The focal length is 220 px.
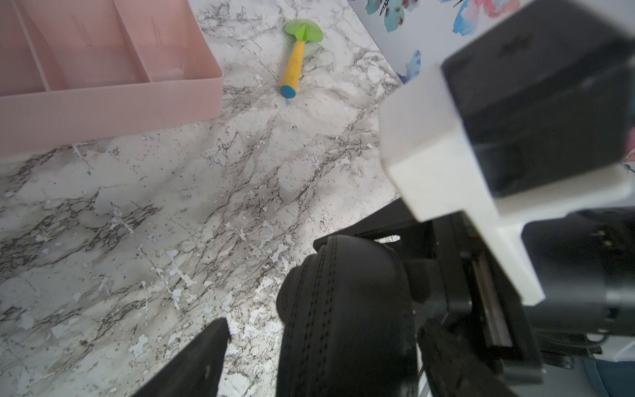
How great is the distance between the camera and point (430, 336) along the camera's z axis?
0.260 ft

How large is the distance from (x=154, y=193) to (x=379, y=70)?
0.511m

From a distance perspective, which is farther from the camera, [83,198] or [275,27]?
[275,27]

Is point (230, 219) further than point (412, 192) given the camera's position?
Yes

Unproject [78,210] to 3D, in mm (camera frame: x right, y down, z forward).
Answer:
(-238, 8, 219)

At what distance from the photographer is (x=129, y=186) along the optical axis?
0.243 metres

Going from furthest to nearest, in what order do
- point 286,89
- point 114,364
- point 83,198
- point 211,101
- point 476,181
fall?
point 286,89, point 211,101, point 83,198, point 114,364, point 476,181

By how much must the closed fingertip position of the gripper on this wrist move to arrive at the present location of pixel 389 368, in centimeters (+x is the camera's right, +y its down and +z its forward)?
(2.4, 0.3, -1.9)

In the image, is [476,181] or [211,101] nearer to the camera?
[476,181]

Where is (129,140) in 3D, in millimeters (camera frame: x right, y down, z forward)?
(-220, -67, 256)

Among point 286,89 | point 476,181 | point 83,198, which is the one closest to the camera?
point 476,181

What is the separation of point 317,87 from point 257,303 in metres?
0.355

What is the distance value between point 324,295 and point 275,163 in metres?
0.269

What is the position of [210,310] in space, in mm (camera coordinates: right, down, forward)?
(-120, 110, 242)

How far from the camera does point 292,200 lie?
0.324m

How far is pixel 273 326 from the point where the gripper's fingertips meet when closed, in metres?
0.198

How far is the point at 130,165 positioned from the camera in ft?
0.816

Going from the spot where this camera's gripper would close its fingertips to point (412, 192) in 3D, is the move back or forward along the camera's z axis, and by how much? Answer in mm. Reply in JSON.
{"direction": "back", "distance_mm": 31}

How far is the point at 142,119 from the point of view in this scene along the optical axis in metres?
0.243

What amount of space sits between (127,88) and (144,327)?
21.1 centimetres

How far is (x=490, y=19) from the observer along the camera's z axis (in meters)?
0.460

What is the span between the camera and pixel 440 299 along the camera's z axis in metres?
0.098

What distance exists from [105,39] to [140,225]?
0.214m

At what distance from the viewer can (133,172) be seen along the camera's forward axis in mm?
248

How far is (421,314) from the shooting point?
99 millimetres

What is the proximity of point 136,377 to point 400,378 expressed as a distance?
9.85 inches

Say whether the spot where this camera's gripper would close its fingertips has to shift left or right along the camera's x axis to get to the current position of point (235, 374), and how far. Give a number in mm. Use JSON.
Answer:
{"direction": "left", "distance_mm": 90}
